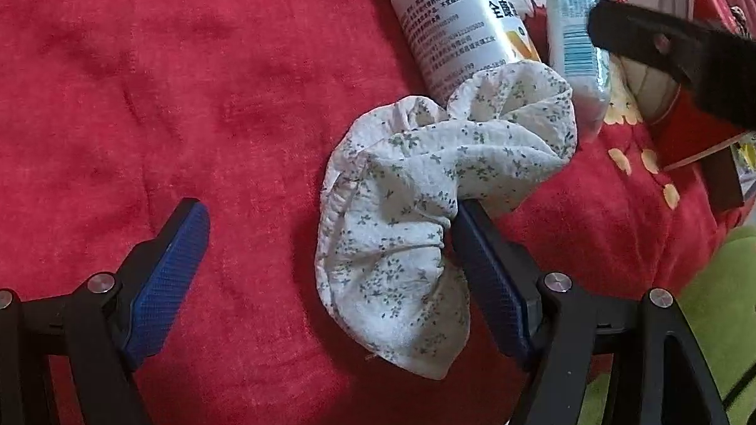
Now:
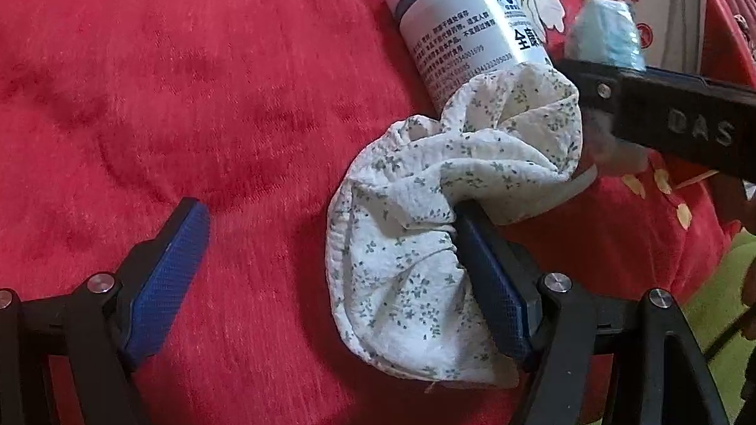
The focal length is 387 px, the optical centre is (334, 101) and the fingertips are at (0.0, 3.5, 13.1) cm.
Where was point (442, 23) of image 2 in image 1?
out of view
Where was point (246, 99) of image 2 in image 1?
[253, 55]
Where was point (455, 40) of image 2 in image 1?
[434, 10]
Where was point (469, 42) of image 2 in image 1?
[446, 12]
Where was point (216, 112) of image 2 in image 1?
[226, 66]
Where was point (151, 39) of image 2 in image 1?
[172, 4]
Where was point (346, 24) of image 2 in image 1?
out of view
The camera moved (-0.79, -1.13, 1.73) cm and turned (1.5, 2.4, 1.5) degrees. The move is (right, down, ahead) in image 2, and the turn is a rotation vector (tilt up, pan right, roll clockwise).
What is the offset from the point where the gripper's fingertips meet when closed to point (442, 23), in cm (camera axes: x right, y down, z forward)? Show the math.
Match in image 1: out of view, so can't triangulate
Estimated depth ≈ 12.8 cm
Right of the camera ≈ 3.7 cm
Down from the camera ≈ -2.7 cm
Offset = (right, down, depth) - fingertips = (3.7, -2.7, 12.8) - (0.0, 3.5, 13.1) = (3.7, -6.2, -0.3) cm
Between the fingers? no
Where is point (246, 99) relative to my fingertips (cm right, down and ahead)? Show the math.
Match in image 1: (253, 55)
Lens distortion: small
Corrected for the turn = (253, 55) rotated by (-1.5, -2.4, -1.5) degrees = (235, 67)
Disparity in y = 67 - 99 = -32 px
Pixels from centre = 67 - 101 = -34 px
Depth = (focal length × move down - pixels from centre × move ahead) / disparity = (387 × (-1.13) - (-34) × 1.73) / (-32) = (-437.31 - (-58.82)) / (-32) = -378.49 / (-32) = 11.8 cm
Right of the camera = (x - centre x) × depth / focal length = (246 - 334) × 11.8 / 387 = -2.7 cm
Down from the camera = (y - centre y) × depth / focal length = (99 - 101) × 11.8 / 387 = -0.1 cm
Offset = (right, down, depth) - fingertips = (-2.7, -0.1, 11.8) - (0.0, 3.5, 13.1) = (-2.7, -3.6, -1.3) cm
Between the fingers? no
